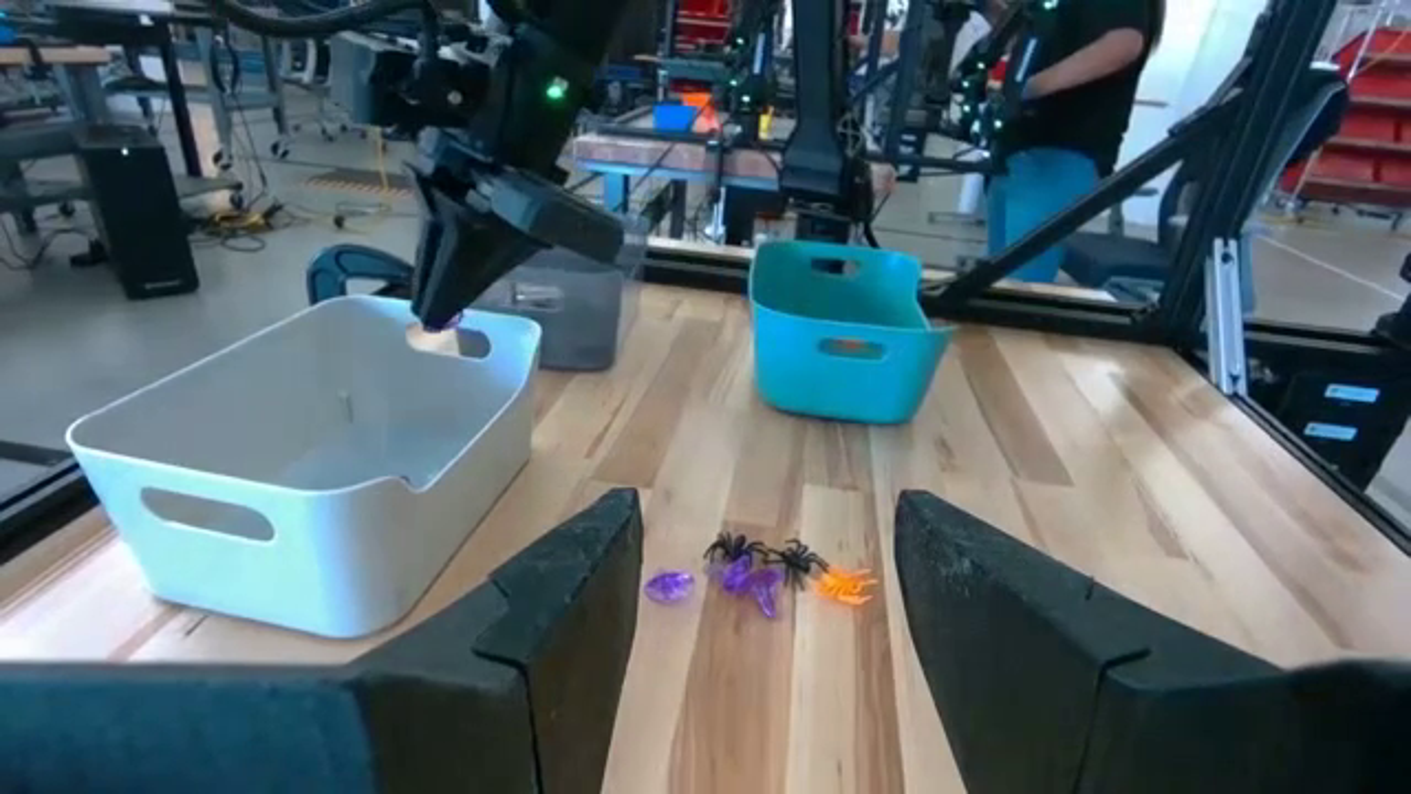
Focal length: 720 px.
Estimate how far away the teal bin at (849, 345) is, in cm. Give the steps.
Real size ≈ 12.7 cm
Opposite edges: (756, 323), (946, 344)
Apparent size = √((946 - 756)² + (344 - 323)²) = 191 px
Distance = focal length · real size / apparent size = 720 · 12.7 / 191 = 47.9 cm
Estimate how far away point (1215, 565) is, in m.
0.399
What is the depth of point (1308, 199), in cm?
446.6
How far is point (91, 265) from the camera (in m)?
3.130
